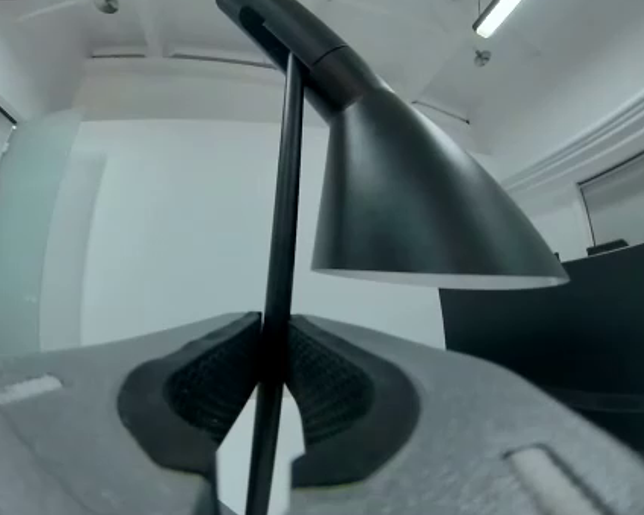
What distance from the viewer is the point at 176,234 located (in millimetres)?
1358

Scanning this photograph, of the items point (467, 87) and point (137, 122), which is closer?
point (137, 122)

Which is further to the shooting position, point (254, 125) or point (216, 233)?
point (254, 125)

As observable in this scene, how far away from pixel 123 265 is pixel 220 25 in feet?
8.194

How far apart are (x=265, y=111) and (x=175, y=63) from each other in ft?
4.003

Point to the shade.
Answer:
[418,198]

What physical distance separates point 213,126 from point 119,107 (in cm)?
115.1

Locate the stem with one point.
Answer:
[280, 275]

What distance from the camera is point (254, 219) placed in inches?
61.07

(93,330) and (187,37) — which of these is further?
(187,37)

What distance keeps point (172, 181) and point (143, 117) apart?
0.930m

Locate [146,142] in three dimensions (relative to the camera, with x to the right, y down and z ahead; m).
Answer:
(-1.376, -0.876, 1.313)

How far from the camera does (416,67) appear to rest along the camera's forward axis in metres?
2.131

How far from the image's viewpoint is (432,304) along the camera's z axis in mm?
1955

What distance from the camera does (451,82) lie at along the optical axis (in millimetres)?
2401

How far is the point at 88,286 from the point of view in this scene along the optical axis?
111.7 centimetres

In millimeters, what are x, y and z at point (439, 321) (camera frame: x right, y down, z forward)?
(998, 558, 1959)

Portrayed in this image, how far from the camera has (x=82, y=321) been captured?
42.74 inches

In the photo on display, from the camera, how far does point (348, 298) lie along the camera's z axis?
1709 millimetres
